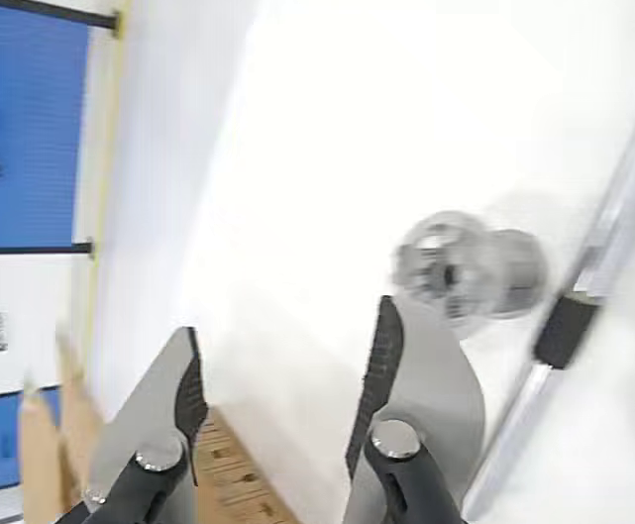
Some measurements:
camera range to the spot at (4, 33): 239.6 cm
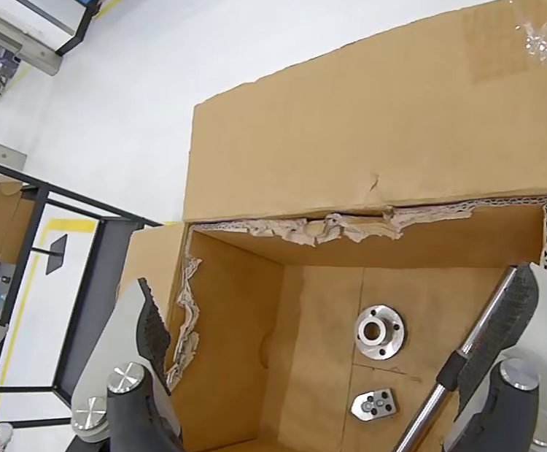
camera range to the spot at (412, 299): 33.4 cm
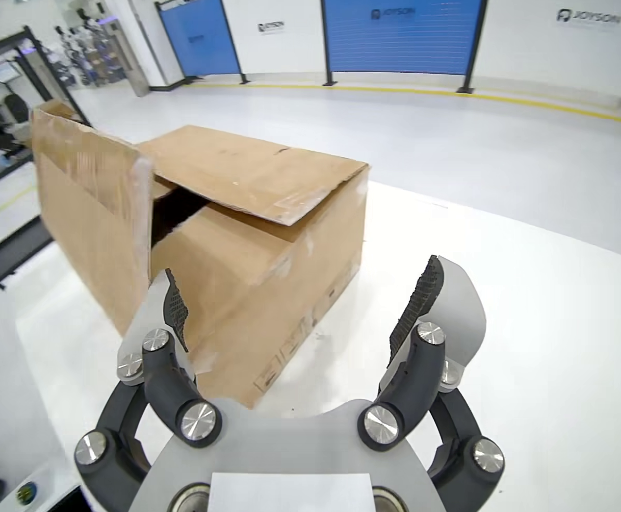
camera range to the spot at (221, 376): 18.4 cm
